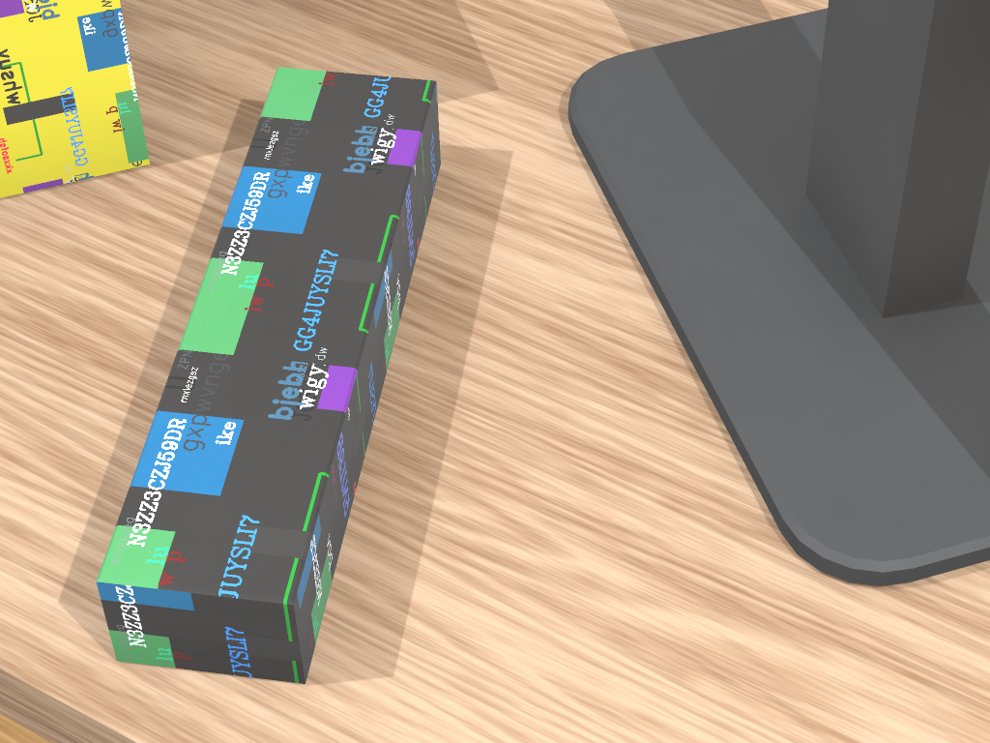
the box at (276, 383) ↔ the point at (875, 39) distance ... 183 millimeters.
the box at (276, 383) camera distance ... 563 millimeters.
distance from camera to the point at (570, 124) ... 678 millimeters.
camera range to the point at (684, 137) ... 663 millimeters.
